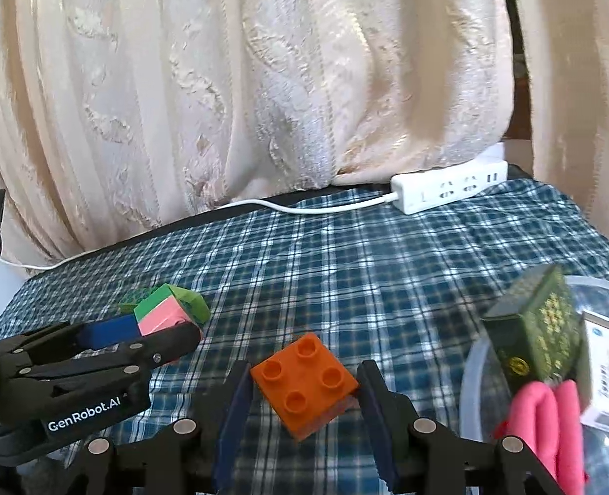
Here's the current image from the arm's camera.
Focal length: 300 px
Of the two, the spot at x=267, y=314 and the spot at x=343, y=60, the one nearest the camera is the spot at x=267, y=314.
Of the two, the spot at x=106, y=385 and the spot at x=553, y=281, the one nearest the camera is the spot at x=106, y=385.
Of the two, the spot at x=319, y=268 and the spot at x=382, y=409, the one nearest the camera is the spot at x=382, y=409.
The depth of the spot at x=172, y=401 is 202 mm.
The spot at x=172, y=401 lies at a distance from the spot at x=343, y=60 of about 404 mm.
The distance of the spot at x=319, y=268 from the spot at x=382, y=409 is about 230 mm.
